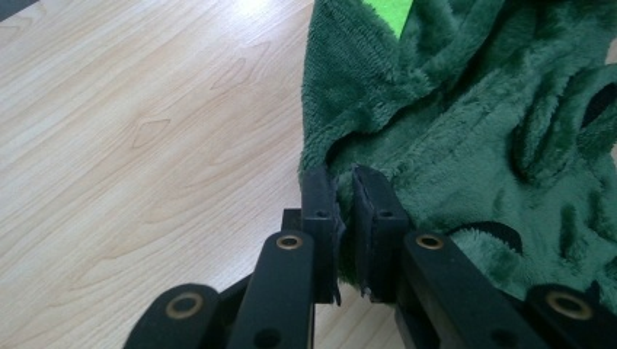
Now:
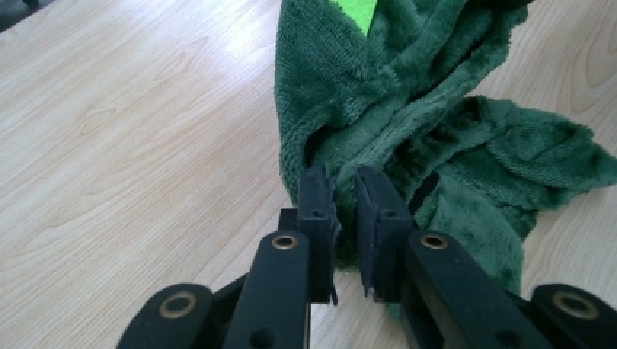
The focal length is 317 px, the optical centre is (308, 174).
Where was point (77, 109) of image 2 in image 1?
[125, 116]
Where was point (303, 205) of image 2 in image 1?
on the gripper
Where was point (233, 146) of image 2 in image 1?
hidden
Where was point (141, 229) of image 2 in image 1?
[211, 270]
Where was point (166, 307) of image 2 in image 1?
on the gripper
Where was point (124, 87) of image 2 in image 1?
[178, 94]
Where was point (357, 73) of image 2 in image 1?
moved
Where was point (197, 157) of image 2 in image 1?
[267, 190]
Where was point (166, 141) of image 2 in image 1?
[231, 167]
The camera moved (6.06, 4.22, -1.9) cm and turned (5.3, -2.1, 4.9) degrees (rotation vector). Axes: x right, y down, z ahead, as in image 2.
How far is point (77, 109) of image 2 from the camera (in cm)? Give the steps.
Same point in image 1: (125, 116)
Lens distortion: small
Without the rotation = (125, 116) rotated by (-5.3, 2.1, -4.9) degrees = (139, 162)
Shift in x = 139 - 77 = 62 px
Pixels from centre = 139 - 308 = -169 px
Depth = (focal length * move right - pixels from centre * move ahead) / shift = (317 * 6.06 - (-169) * (-1.9)) / 62 = (1921.02 - 321.1) / 62 = 1599.92 / 62 = 25.8 cm
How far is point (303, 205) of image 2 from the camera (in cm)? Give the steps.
Same point in image 1: it moves with the camera, so can't triangulate
Depth ~ 8.2 cm
